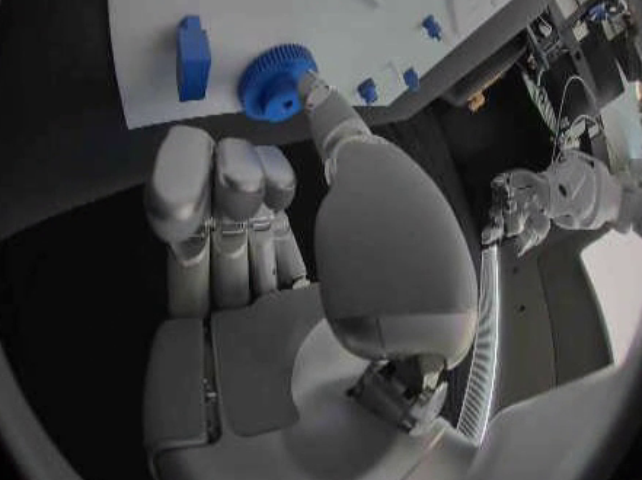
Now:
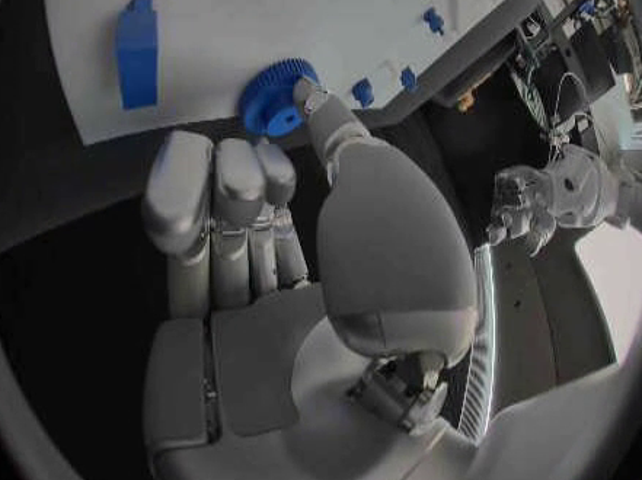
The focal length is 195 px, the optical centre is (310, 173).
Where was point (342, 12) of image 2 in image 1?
[345, 25]
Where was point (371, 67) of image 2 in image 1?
[375, 68]
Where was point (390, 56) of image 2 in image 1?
[392, 58]
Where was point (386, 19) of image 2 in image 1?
[385, 28]
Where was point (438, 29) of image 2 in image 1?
[436, 35]
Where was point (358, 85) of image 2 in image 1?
[363, 84]
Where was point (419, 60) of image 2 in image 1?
[421, 62]
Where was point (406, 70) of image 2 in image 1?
[409, 71]
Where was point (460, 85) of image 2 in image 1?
[470, 84]
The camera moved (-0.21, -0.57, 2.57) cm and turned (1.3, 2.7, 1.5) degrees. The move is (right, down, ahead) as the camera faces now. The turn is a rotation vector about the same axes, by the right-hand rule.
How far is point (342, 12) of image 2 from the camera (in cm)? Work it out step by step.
Match in image 1: (345, 25)
Lens distortion: too large to triangulate
Depth ≈ 10.0 cm
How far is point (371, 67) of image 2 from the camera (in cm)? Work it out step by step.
Match in image 1: (375, 68)
Lens distortion: too large to triangulate
Depth ≈ 18.3 cm
